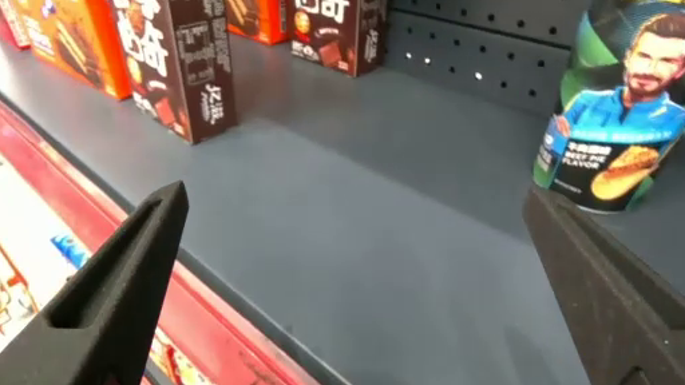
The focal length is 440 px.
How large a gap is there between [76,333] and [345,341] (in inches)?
5.48

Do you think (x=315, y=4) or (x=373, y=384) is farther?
(x=315, y=4)

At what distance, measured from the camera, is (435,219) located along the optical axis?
256mm

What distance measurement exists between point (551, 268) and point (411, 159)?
195mm

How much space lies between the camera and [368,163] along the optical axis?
11.81 inches

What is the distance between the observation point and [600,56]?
0.799 feet

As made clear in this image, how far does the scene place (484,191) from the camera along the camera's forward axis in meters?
0.28

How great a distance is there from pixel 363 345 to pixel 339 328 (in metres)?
0.01

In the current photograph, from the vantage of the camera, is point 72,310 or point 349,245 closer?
point 72,310

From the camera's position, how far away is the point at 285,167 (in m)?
0.30

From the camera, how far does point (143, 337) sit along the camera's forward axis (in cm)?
9.1

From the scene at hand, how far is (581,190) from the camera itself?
0.924 ft

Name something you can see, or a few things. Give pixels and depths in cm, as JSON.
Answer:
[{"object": "shelf", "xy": [356, 225], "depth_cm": 25.3}]

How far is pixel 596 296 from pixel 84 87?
467 mm

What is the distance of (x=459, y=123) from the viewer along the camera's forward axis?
339mm

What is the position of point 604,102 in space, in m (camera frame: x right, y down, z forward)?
(0.146, -0.050, 0.250)

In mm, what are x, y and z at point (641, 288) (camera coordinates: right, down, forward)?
(60, 19, 89)
